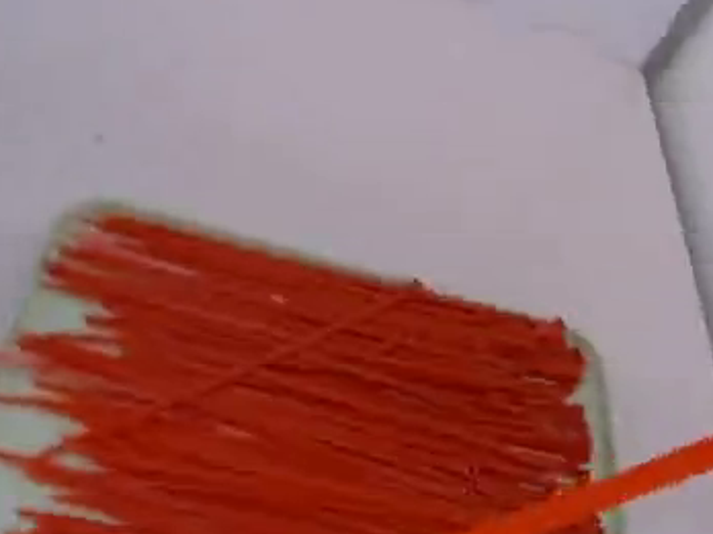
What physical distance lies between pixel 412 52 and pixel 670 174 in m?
0.301

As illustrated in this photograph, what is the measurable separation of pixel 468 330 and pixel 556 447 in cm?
9.9

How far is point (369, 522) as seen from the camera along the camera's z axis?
1.453 ft

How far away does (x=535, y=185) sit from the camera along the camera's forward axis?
695mm

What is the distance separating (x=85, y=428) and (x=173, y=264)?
0.120 meters

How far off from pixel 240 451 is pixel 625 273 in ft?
1.233

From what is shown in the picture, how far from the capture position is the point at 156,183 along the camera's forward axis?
1.834ft

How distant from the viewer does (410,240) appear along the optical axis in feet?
1.972

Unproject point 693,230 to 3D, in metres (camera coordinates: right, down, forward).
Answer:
(0.329, -0.037, 0.753)

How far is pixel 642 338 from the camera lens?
0.622 m

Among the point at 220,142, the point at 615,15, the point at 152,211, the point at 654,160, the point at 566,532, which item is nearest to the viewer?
the point at 566,532

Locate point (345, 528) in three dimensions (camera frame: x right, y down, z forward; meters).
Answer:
(-0.006, 0.143, 0.437)

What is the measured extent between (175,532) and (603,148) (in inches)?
21.60

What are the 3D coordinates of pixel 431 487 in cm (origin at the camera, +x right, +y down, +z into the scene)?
(4.4, 13.1, 46.8)

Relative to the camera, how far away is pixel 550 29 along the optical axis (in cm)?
87.2

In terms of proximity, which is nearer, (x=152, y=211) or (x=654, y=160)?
(x=152, y=211)

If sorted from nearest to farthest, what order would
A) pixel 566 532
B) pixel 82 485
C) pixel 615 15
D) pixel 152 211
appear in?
pixel 82 485 < pixel 566 532 < pixel 152 211 < pixel 615 15

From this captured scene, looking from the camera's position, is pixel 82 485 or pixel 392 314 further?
pixel 392 314

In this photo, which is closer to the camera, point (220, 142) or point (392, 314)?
point (392, 314)

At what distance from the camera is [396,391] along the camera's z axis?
50.2 centimetres

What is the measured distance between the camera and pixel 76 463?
16.63 inches

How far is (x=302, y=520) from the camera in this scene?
0.433m

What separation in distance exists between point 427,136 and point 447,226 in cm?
10.0
